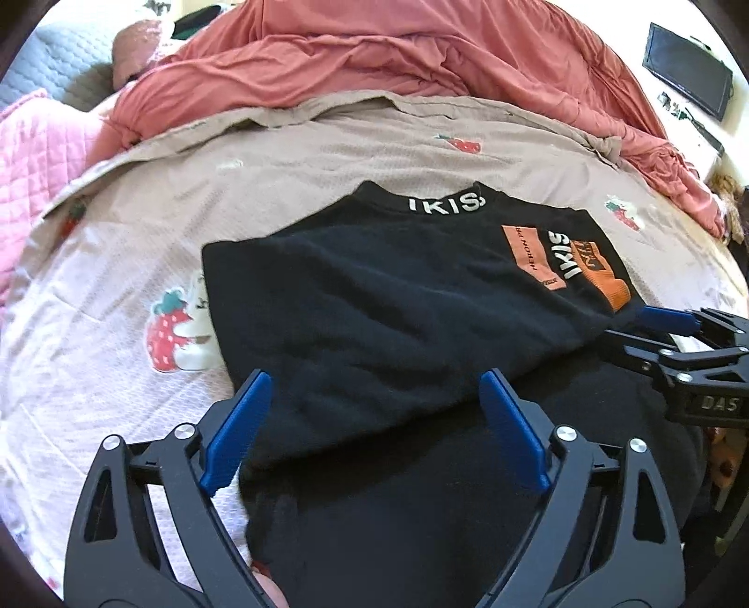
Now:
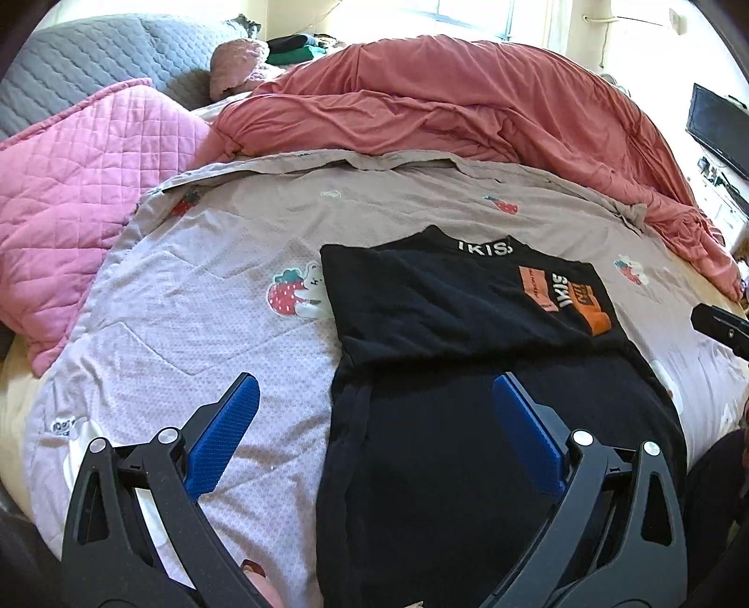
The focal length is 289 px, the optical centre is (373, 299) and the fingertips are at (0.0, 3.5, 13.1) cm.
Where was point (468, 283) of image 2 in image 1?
[431, 267]
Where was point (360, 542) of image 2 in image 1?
out of view
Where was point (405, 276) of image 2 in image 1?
[324, 275]
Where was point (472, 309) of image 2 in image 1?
[443, 316]
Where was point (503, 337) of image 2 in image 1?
[500, 357]
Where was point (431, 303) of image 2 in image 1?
[371, 319]
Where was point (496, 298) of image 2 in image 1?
[478, 286]
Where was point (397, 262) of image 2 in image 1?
[310, 252]
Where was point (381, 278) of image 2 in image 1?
[286, 285]
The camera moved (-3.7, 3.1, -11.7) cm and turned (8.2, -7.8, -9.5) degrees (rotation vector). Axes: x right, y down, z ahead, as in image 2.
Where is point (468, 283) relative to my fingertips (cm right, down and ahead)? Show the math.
Match in image 1: (431, 267)
Lens distortion: small
Corrected for the turn = (431, 267) rotated by (-8.2, 7.8, 9.5) degrees = (474, 322)
Disparity in y = 322 - 283 = 39 px
Pixels from centre = 322 - 299 = 23 px
Depth = (focal length * move down - pixels from centre * move ahead) / disparity = (289 * 3.1 - 23 * (-11.7)) / 39 = (895.9 - (-269.1)) / 39 = 1165 / 39 = 29.9 cm
Right of the camera ~ 10.2 cm
Down from the camera ~ -1.7 cm
From the fingertips = (right, down, depth) - fingertips = (10.2, -1.7, 29.9) - (0.0, 3.5, 13.1) = (10.2, -5.2, 16.8) cm
Between the fingers? no
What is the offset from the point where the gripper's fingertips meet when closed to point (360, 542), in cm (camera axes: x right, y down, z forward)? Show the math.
Match in image 1: out of view, so can't triangulate
Estimated depth ~ 13.2 cm
Right of the camera ~ -0.8 cm
Down from the camera ~ 15.2 cm
From the fingertips = (right, down, depth) - fingertips = (-0.8, 15.2, 13.2) - (0.0, 3.5, 13.1) = (-0.8, 11.7, 0.1) cm
Between the fingers? no
